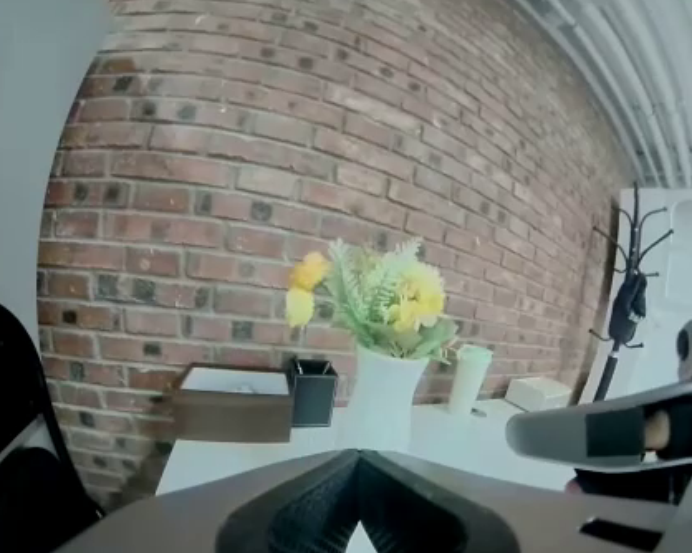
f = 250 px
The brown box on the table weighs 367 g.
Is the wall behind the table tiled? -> No, it's brick.
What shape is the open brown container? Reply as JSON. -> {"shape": "rectangular"}
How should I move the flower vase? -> Grip it firmly around the body and keep it upright so it doesn't tip.
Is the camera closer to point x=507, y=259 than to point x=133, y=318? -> nope
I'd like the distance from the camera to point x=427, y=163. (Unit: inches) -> 23.4
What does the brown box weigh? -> 367 g
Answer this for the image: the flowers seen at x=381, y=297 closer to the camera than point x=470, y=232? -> yep
